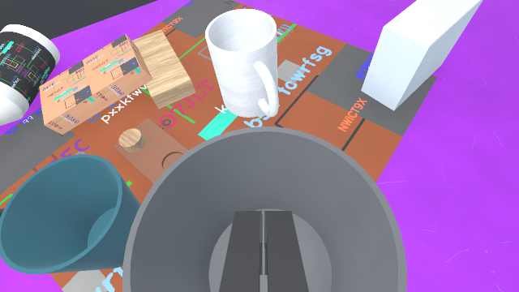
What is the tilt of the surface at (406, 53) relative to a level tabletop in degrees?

90°

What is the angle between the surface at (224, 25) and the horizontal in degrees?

90°

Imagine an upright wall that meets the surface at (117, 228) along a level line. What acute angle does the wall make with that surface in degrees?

9°

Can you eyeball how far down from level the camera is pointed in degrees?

58°

